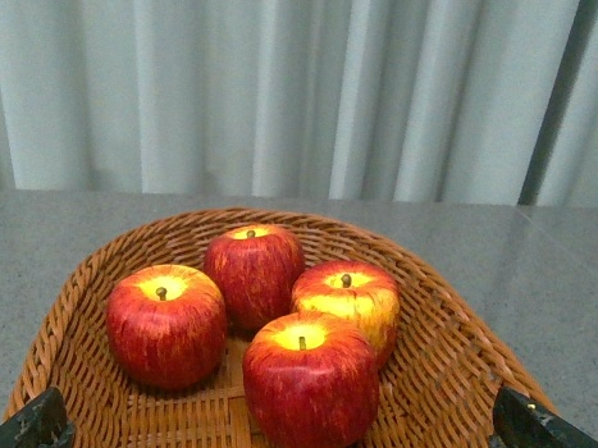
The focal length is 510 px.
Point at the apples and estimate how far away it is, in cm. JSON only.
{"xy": [307, 379], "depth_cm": 24.1}
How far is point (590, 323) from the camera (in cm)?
40.5
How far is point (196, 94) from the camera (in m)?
0.609
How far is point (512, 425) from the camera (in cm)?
9.2
